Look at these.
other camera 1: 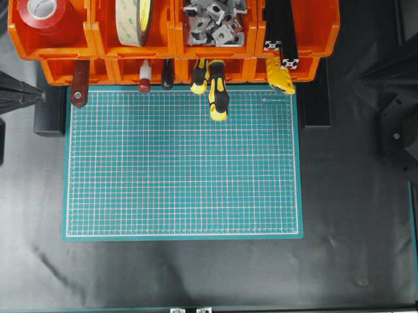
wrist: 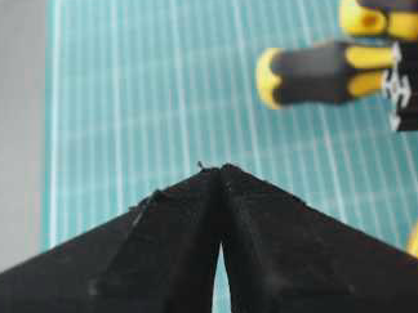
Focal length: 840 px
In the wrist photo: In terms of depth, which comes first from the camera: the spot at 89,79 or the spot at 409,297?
spot at 409,297
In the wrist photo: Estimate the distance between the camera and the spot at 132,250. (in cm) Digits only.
10.3
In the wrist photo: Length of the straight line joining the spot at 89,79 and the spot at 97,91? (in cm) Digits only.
1.4
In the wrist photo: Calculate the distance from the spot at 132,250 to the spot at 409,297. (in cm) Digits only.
3.5
